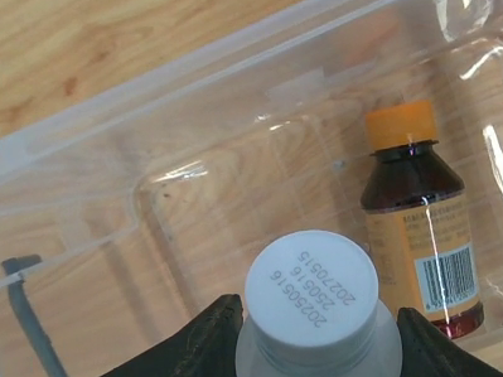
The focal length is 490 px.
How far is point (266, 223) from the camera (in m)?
0.246
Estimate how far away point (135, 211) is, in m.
0.249
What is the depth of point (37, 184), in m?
0.145
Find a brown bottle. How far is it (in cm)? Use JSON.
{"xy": [414, 201], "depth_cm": 19.5}
